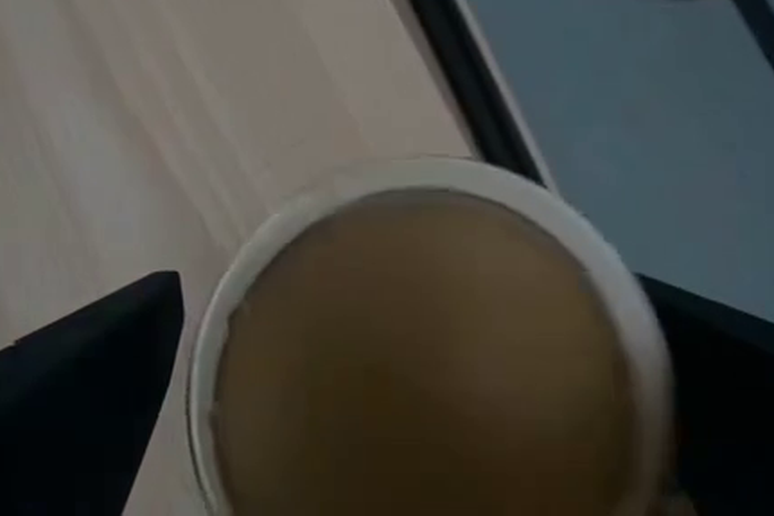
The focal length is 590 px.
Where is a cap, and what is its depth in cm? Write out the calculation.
Position in the image: (424, 344)
Edge pixels: (198, 336), (661, 336)
Span in pixels = 661 − 198 = 463 px
Actual span ≈ 5.9 cm
Distance = focal length × actual span ÷ span in pixels = 590 × 5.9 ÷ 463 = 7.5 cm
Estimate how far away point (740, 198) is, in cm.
115.2
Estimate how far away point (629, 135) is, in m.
1.166
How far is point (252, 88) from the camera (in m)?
0.190
